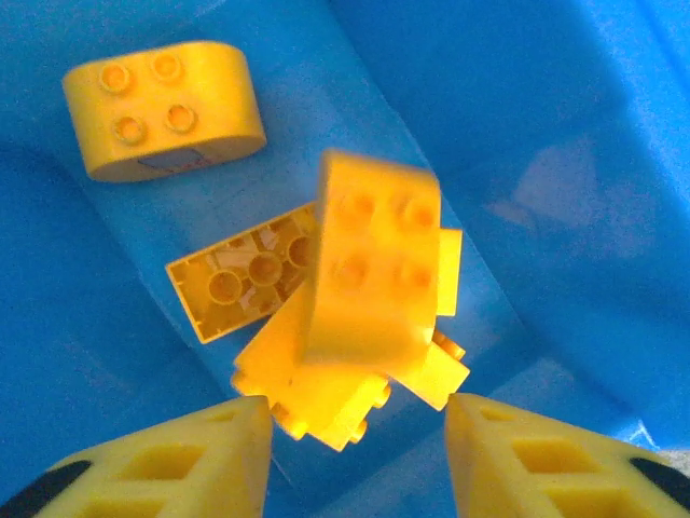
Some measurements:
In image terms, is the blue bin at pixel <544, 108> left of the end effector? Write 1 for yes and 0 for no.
0
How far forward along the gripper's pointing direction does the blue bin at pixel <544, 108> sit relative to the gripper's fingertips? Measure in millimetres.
About 38mm.
